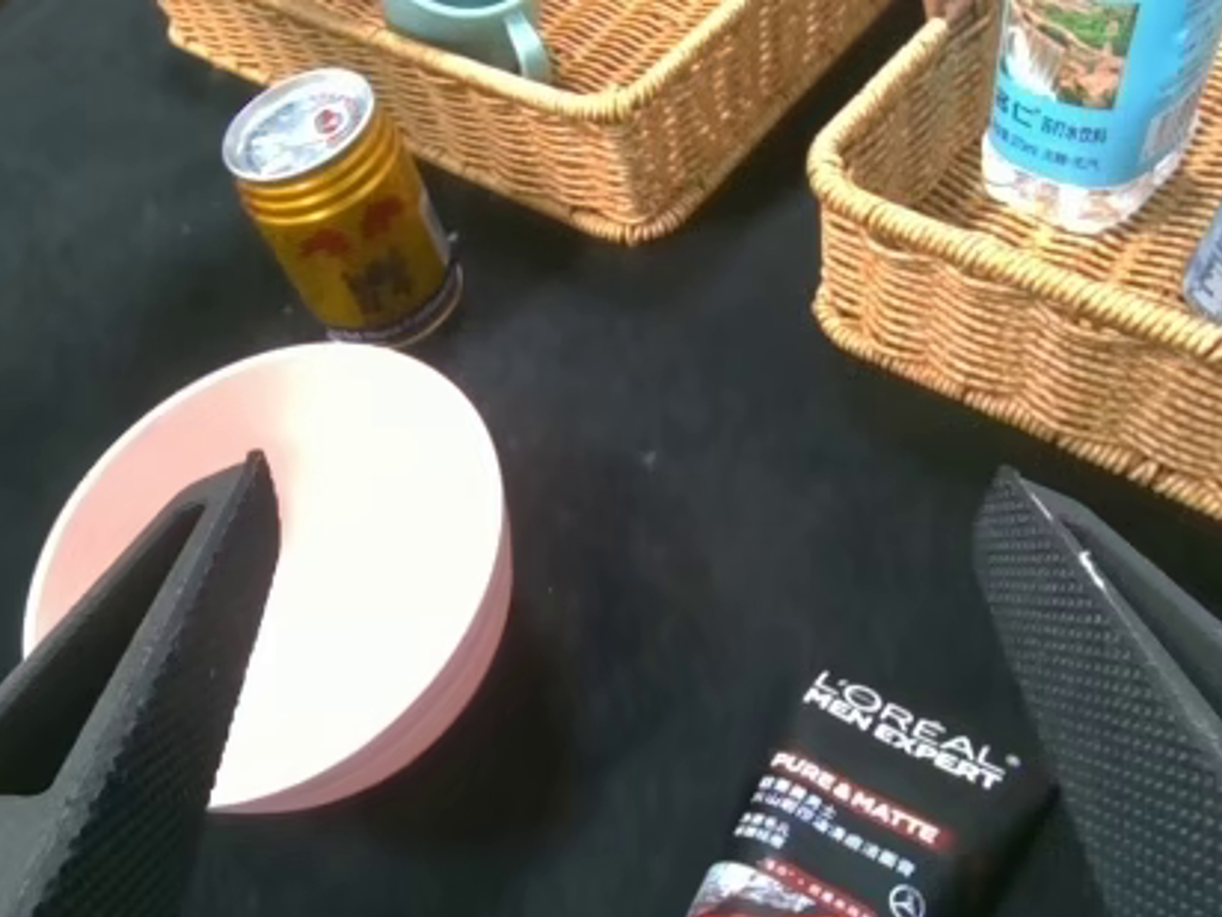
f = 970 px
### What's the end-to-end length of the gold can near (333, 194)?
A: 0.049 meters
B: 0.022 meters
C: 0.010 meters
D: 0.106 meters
D

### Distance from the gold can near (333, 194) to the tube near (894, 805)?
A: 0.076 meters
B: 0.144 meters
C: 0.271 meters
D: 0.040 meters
C

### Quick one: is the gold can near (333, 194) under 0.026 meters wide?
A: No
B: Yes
A

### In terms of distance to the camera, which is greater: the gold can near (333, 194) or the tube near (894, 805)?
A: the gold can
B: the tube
A

